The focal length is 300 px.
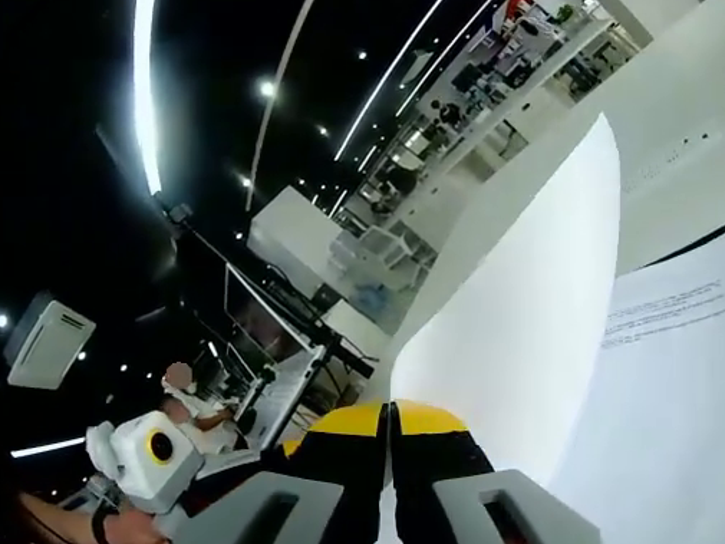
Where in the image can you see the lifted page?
(529, 309)

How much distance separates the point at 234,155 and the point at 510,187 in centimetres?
355.5

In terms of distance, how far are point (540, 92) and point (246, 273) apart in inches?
85.41

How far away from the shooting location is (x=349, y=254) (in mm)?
3964

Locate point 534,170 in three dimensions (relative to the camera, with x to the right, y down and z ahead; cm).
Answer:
(41.6, -25.1, 62.4)

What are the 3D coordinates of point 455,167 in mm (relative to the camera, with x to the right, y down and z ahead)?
(841, -960, 2561)

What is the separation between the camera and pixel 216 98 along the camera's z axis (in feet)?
7.979

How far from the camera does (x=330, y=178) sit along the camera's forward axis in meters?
5.344

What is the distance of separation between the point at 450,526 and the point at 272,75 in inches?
140.75

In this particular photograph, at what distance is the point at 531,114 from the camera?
5.607 feet

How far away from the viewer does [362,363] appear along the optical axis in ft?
2.429

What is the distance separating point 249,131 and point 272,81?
2.338 feet

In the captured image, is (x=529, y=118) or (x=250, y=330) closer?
(x=250, y=330)

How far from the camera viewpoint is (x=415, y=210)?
9.138ft

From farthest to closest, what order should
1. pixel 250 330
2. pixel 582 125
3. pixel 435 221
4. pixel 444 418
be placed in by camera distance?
1. pixel 435 221
2. pixel 250 330
3. pixel 582 125
4. pixel 444 418

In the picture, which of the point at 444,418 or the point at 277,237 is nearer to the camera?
the point at 444,418

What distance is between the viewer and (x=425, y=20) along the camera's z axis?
3551mm

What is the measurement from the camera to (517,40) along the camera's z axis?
9.916 ft
